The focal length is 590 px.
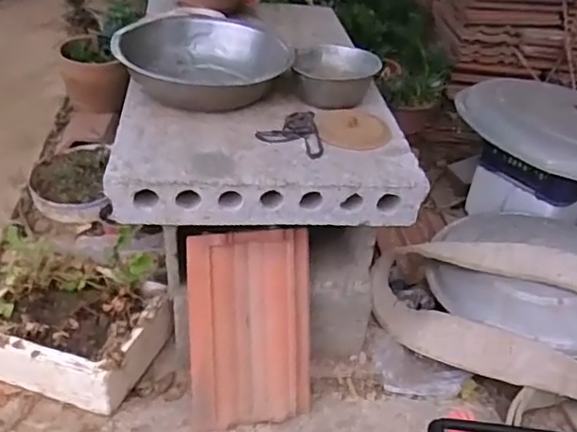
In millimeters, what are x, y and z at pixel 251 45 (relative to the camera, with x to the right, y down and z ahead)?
(-74, -339, 1167)

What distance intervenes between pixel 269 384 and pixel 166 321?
24.4cm

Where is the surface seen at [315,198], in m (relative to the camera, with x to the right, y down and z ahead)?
(0.042, -0.027, 0.916)

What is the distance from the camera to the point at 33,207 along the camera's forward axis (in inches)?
57.60

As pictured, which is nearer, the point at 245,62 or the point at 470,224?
the point at 245,62

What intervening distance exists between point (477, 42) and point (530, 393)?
146.7 centimetres

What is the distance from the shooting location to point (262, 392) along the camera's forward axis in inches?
40.39

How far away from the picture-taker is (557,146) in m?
1.45

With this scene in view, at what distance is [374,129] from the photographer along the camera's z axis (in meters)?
1.02

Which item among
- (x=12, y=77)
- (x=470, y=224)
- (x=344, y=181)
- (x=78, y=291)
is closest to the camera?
(x=344, y=181)

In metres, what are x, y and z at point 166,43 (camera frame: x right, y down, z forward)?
(-0.235, -0.333, 1.135)

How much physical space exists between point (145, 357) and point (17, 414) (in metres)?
0.23

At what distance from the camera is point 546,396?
43.96 inches

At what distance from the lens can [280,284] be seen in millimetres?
1006

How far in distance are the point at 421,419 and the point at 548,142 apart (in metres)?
0.79

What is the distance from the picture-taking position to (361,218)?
0.94 metres

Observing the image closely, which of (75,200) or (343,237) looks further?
(75,200)

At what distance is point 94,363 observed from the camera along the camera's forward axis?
0.97 metres

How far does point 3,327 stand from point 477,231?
101.0cm

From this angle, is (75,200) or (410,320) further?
(75,200)

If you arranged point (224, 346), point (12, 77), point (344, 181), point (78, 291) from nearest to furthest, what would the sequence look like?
point (344, 181) → point (224, 346) → point (78, 291) → point (12, 77)

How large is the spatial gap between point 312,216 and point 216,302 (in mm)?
224

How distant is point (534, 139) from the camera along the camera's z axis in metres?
1.47
